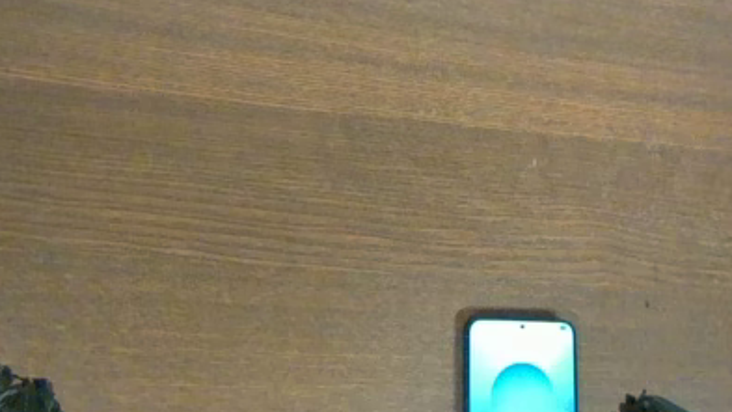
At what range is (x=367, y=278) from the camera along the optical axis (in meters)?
0.396

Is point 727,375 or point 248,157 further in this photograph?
point 727,375

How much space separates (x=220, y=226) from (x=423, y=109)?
6.36 inches

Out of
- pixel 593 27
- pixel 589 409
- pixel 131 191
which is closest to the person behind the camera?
pixel 131 191

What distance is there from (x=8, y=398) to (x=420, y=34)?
0.394 meters

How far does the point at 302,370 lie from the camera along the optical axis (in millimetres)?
376

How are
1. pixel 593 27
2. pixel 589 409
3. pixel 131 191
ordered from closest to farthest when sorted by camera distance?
pixel 131 191
pixel 589 409
pixel 593 27

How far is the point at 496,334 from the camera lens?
0.398 m

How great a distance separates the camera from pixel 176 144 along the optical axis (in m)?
0.386

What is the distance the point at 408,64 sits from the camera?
0.431m

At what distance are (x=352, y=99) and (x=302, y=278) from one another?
0.417 feet

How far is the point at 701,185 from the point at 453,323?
226mm

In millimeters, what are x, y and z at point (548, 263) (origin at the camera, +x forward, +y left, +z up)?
(425, -127, -40)

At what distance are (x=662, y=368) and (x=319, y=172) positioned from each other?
276mm

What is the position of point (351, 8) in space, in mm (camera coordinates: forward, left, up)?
(429, 11, 140)

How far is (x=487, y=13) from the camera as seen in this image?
452 millimetres

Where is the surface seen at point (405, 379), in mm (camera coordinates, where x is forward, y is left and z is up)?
(388, -25, -111)

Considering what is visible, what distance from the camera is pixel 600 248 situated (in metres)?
0.435

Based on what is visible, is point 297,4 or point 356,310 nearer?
point 356,310

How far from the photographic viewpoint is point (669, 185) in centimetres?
45.7

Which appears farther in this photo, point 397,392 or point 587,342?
point 587,342

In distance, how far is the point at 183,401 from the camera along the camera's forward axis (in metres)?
0.358

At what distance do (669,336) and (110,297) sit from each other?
0.379 m
